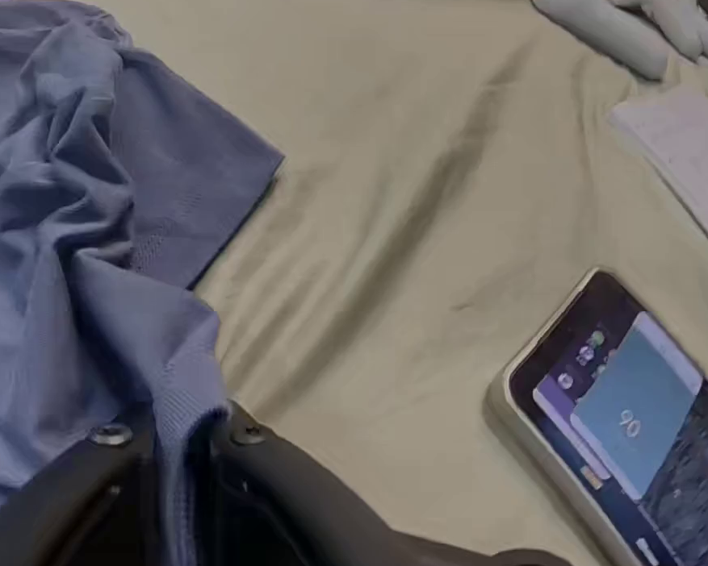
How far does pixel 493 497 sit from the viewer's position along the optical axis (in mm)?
117

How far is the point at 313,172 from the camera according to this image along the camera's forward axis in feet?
0.56

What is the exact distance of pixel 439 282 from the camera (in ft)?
0.50

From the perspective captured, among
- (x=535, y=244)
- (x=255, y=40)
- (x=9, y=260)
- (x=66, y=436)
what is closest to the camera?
(x=66, y=436)

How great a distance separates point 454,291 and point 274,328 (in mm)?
59

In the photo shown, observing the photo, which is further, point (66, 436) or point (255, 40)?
point (255, 40)

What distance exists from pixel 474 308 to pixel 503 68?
6.25 inches

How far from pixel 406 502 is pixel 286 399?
43 millimetres

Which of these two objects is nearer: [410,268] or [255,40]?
[410,268]

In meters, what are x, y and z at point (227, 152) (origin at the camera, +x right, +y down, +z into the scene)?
(-0.044, -0.046, 0.154)

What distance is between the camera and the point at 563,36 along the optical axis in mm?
283

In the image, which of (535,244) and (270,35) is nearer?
(535,244)

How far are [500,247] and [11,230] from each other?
6.57 inches

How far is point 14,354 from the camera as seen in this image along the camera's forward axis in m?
0.10

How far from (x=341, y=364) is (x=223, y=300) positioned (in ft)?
0.13

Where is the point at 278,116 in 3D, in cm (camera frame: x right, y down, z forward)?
(-3.0, -7.1, 18.5)

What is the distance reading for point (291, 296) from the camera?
13.9cm

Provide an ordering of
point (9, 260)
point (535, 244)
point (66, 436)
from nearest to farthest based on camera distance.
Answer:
1. point (66, 436)
2. point (9, 260)
3. point (535, 244)

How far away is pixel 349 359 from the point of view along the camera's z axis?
0.13m

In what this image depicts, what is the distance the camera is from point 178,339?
0.11m

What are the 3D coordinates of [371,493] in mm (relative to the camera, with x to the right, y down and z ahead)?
(8, 53, 113)

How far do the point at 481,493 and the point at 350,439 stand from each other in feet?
0.13

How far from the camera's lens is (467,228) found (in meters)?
0.17
